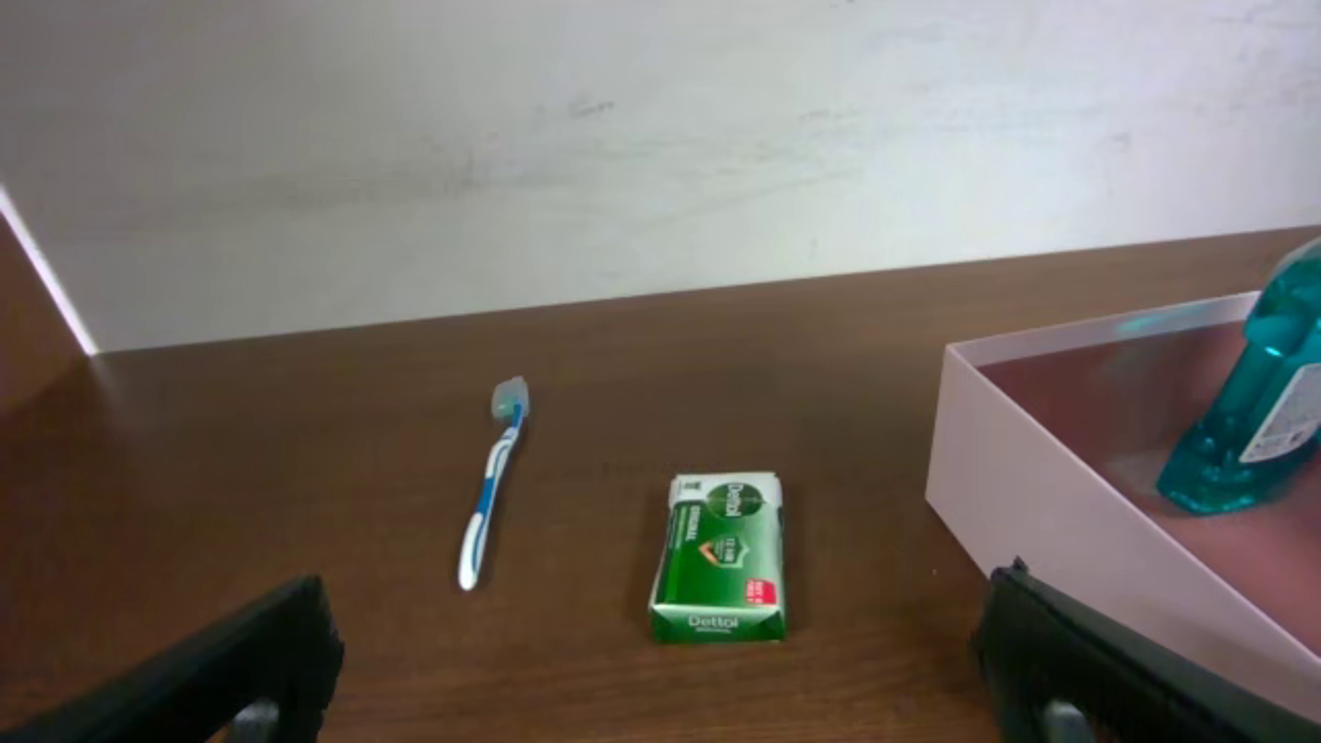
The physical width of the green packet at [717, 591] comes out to 2 in.
